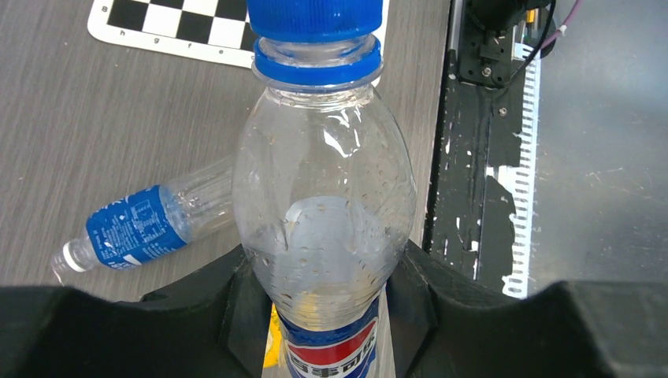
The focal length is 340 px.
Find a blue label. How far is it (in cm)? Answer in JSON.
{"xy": [133, 235], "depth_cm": 30.2}
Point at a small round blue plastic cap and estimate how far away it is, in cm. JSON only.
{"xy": [307, 21], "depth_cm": 6.5}
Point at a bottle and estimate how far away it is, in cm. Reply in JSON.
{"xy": [179, 210], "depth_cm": 31.5}
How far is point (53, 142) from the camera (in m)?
0.358
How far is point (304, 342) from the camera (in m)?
0.117
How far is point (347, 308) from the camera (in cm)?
10.3
